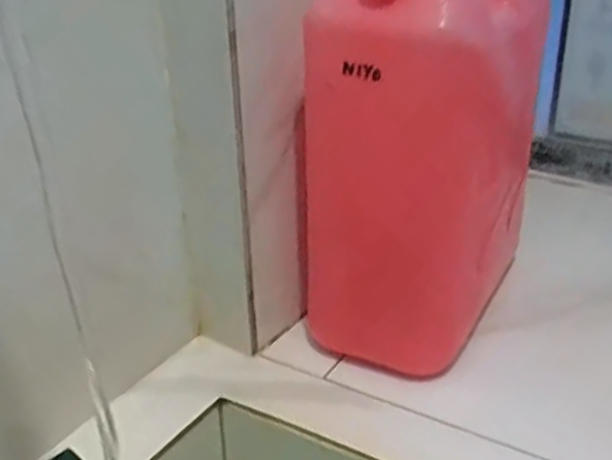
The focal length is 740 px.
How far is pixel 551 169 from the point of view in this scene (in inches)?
46.55

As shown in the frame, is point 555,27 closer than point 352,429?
No

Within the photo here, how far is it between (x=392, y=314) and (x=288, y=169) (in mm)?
182

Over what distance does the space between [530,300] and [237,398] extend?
1.224 feet

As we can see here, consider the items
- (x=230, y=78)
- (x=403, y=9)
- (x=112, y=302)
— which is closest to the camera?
(x=403, y=9)

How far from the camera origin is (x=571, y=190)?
46.65 inches

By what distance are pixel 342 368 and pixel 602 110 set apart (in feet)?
2.08

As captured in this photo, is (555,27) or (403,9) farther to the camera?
(555,27)

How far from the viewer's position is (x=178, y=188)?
2.446 feet

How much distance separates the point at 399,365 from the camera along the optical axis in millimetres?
747

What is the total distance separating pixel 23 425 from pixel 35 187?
0.20 metres

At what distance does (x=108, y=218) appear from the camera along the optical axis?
2.329 ft

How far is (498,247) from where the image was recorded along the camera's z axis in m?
0.77

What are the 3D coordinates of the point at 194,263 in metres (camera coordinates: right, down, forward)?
(-0.113, 0.034, 0.776)

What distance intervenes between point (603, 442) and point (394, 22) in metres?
0.57

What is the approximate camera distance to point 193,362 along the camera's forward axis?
802mm

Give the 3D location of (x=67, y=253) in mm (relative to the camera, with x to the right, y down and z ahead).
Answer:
(-213, 21, 691)

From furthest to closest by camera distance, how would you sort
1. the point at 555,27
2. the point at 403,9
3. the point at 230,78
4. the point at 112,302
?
1. the point at 555,27
2. the point at 112,302
3. the point at 230,78
4. the point at 403,9

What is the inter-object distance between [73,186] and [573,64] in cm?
77.3

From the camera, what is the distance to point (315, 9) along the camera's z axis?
1.996ft

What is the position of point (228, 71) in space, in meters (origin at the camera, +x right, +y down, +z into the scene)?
(-0.067, -0.139, 0.656)

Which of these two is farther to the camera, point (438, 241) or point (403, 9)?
point (438, 241)

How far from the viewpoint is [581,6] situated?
1.06 metres
